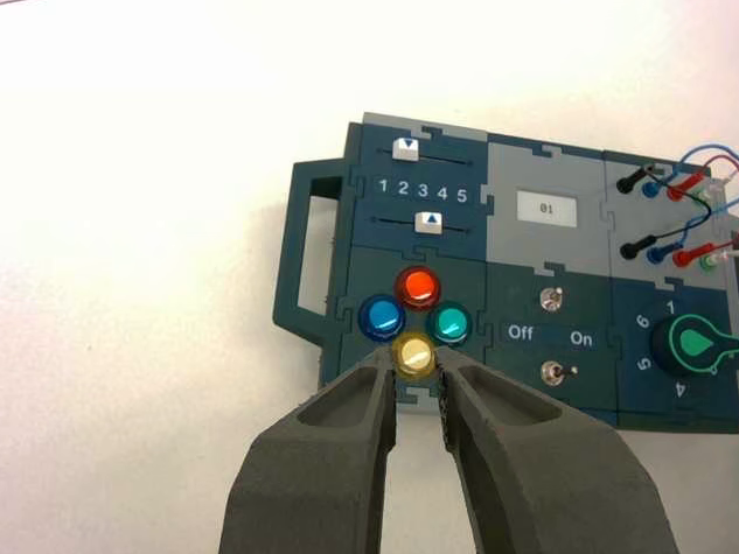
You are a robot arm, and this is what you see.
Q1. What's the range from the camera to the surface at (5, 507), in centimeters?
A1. 36.3

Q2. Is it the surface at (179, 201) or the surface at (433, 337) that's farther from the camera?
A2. surface at (179, 201)

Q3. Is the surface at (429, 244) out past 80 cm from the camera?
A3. no

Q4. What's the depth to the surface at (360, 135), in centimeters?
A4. 37.6

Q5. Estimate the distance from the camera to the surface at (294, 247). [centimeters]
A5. 34.7

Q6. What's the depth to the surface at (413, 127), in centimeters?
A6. 38.4

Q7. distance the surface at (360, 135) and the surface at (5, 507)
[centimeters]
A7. 37.0

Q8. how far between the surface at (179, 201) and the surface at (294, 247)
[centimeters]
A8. 15.0

